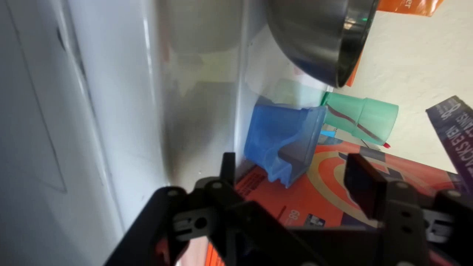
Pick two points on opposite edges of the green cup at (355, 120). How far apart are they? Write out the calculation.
True size ~ 7.9 cm
Edges: (352, 135), (362, 98)
Size in the image = sqrt((362 - 352)**2 + (135 - 98)**2) = 38 px
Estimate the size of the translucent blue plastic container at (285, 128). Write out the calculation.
True size ~ 5.9 cm
Edges: (270, 181), (290, 108)
Size in the image = sqrt((290 - 270)**2 + (181 - 108)**2) = 76 px
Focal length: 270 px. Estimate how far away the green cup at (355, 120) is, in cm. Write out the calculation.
Distance from the camera = focal length * true size / size in the image = 270 * 7.9 / 38 = 56.1 cm
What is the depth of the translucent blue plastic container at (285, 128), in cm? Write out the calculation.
Distance from the camera = focal length * true size / size in the image = 270 * 5.9 / 76 = 21.0 cm
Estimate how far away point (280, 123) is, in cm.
21.1
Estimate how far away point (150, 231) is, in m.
0.09
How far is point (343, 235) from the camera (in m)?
0.09
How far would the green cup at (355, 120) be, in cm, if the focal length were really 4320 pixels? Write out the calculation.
Distance from the camera = focal length * true size / size in the image = 4320 * 7.9 / 38 = 898.1 cm
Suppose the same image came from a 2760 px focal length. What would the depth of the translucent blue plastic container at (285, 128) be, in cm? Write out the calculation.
Distance from the camera = focal length * true size / size in the image = 2760 * 5.9 / 76 = 214.3 cm
